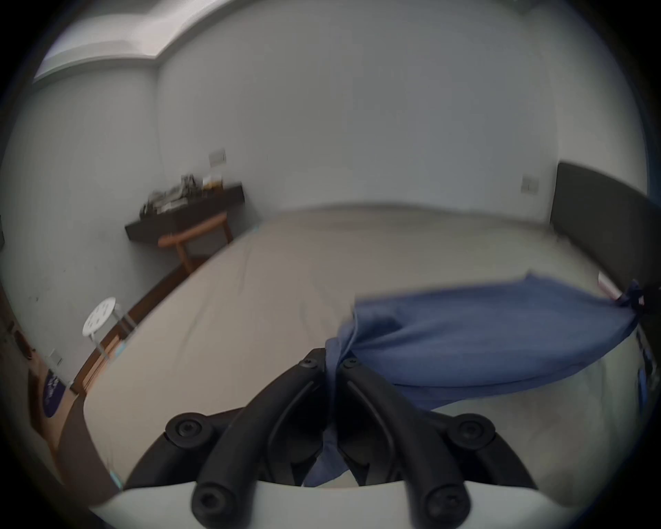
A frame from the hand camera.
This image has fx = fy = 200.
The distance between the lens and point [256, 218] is 1.388 metres.
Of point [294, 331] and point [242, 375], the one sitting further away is point [294, 331].
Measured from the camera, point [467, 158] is 0.847 metres away.
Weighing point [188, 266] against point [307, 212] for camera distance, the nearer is point [188, 266].
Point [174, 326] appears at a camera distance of 0.418 metres.
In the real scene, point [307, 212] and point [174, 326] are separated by 0.958 metres, point to point.
